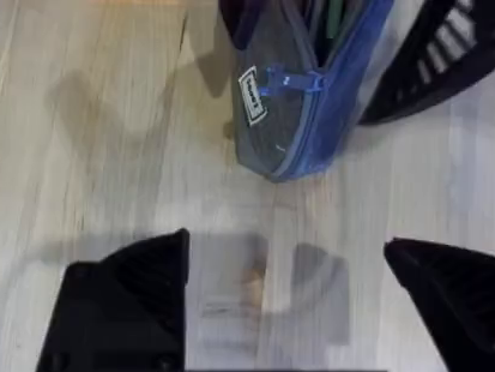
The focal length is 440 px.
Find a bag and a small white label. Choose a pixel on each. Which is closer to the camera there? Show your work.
Bag: pixel (305, 40), depth ≈ 26.6 cm
Small white label: pixel (257, 112), depth ≈ 31.4 cm
Comparison: 26.6 < 31.4
Closer to the camera: bag
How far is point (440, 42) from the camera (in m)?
0.185
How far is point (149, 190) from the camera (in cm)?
34.6
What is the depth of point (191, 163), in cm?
34.9
